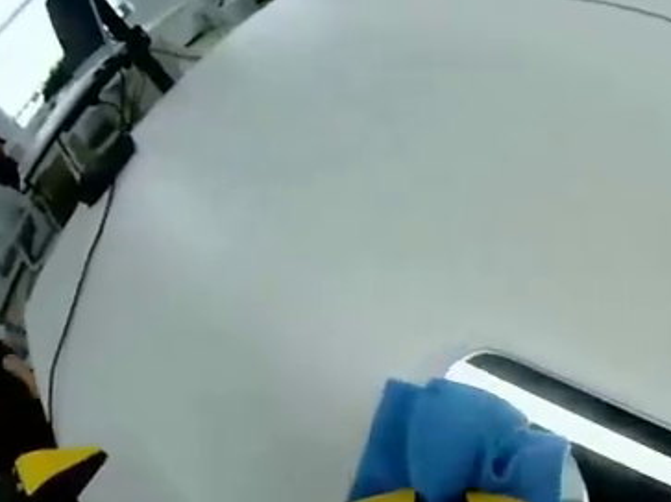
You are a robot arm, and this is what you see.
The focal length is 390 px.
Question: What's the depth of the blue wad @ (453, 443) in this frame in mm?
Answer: 97 millimeters

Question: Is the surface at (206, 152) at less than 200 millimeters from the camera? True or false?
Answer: false

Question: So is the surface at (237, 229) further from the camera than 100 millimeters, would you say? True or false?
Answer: true

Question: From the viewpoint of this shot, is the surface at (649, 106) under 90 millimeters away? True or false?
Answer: false

